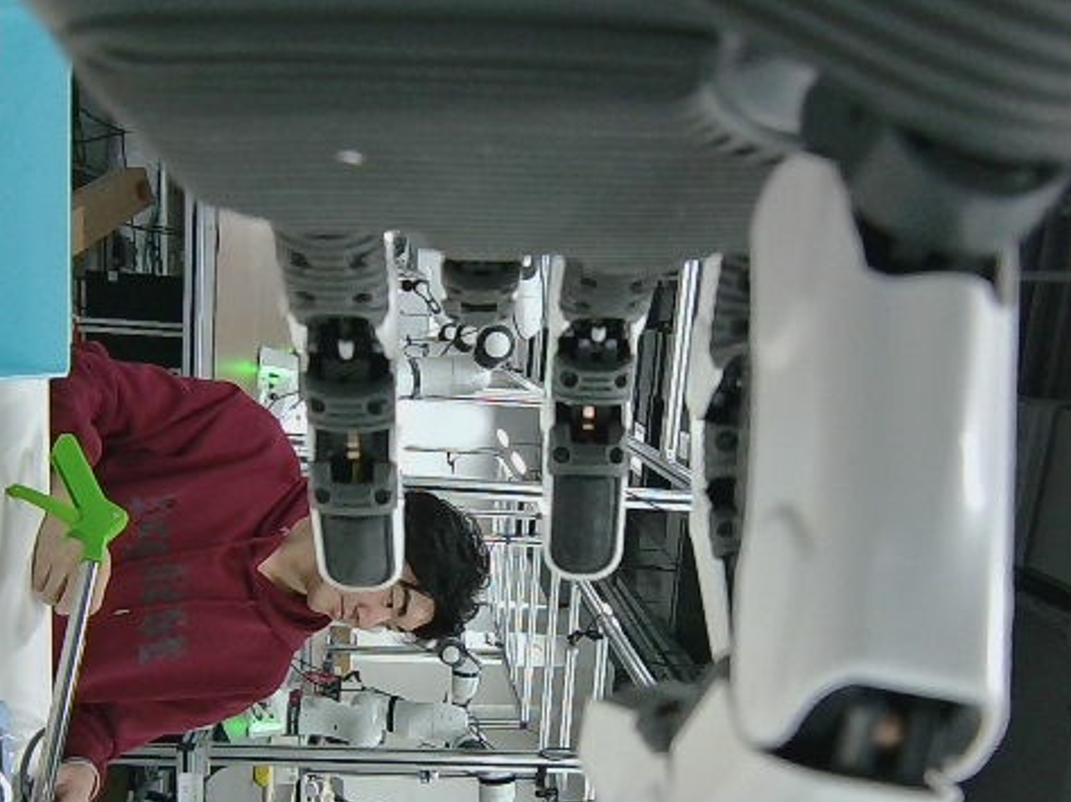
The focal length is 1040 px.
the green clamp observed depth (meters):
1.123
